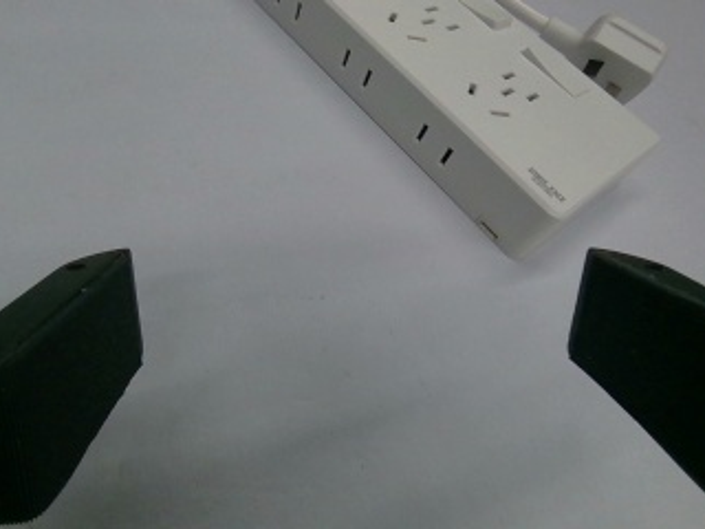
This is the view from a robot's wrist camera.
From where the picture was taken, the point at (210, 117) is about 16.2 cm away.
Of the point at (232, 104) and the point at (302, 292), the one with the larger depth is the point at (232, 104).
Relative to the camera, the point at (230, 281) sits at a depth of 13.2 cm.
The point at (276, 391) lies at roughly 12.0 cm from the camera.
